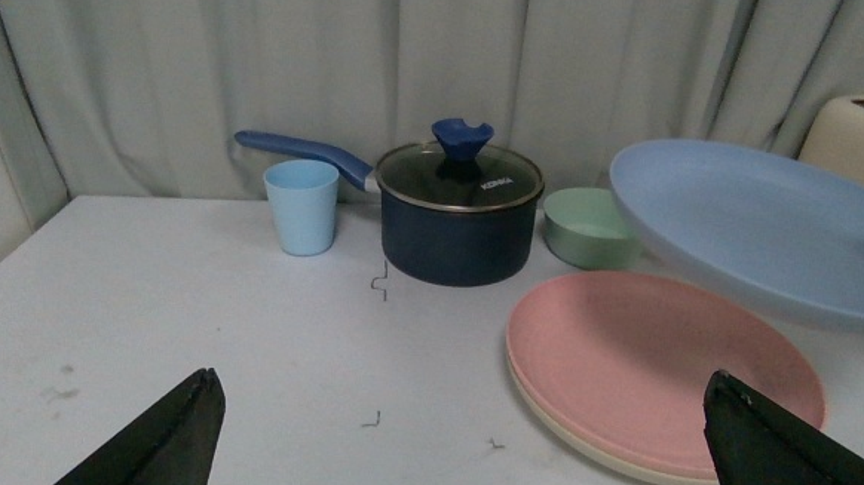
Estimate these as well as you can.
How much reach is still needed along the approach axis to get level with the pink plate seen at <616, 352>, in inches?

11.9

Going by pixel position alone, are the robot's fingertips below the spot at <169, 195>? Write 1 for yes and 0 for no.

1

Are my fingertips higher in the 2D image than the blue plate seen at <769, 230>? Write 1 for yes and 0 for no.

0

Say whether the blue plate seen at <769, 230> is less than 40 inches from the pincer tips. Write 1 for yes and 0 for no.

1

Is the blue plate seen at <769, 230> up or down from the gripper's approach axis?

down

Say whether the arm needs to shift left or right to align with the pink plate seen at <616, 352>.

right

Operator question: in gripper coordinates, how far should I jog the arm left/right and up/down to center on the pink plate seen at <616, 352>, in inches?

6.8 right / 9.8 down

